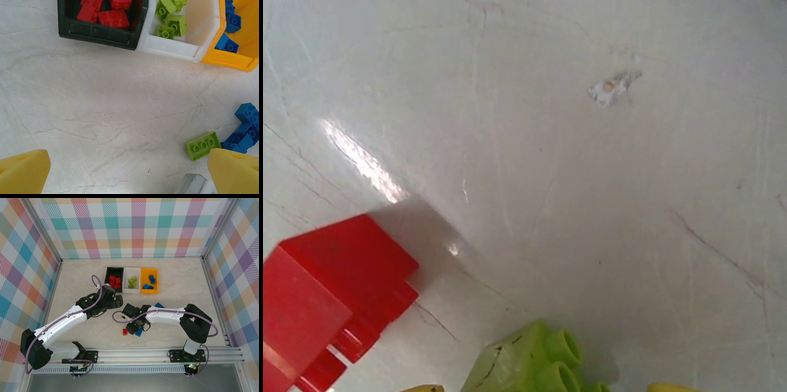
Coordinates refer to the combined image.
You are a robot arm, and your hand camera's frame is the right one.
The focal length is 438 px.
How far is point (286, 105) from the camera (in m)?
0.104
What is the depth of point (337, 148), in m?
0.105
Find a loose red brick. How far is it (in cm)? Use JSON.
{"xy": [309, 303], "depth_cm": 8.1}
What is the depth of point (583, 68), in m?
0.094
